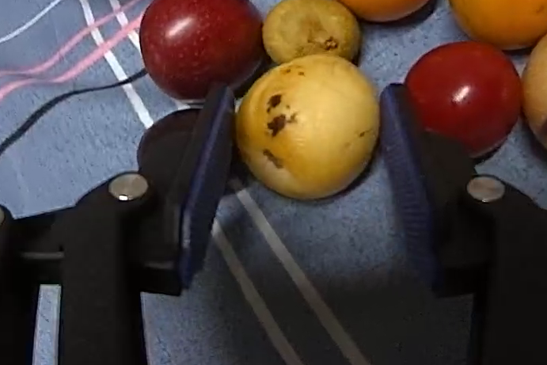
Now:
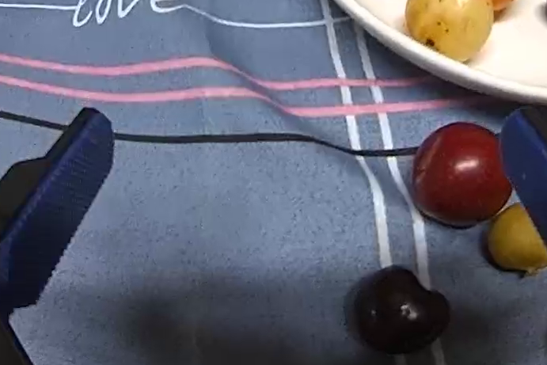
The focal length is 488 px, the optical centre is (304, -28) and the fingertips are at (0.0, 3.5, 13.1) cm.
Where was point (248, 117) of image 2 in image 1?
[20, 105]
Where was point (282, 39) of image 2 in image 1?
[44, 23]
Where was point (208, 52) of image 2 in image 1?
out of view
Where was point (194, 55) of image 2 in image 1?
out of view
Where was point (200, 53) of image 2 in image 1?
out of view
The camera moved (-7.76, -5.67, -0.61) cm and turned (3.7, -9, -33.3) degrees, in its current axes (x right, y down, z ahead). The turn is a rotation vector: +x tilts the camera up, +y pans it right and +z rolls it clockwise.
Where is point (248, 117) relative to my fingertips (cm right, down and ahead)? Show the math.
In image 1: (20, 105)
Lens distortion: too large to triangulate
Estimated depth ~ 18.5 cm
Right of the camera ~ -2.2 cm
Down from the camera ~ 5.7 cm
From the fingertips = (right, down, depth) - fingertips = (-2.2, 5.7, 18.5) - (0.0, 3.5, 13.1) = (-2.2, 2.2, 5.4) cm
Would the fingertips close on that exact spot? no
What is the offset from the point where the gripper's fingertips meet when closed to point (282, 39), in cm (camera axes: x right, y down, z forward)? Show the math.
In image 1: (44, 23)
Lens distortion: too large to triangulate
Estimated depth ~ 23.0 cm
Right of the camera = (x - centre x) * depth / focal length = (282 - 304) * 23.0 / 488 = -1.0 cm
Down from the camera = (y - centre y) * depth / focal length = (39 - (-28)) * 23.0 / 488 = 3.2 cm
From the fingertips = (right, down, depth) - fingertips = (-1.0, 3.2, 23.0) - (0.0, 3.5, 13.1) = (-1.0, -0.3, 9.9) cm
Would the fingertips close on that exact spot? no
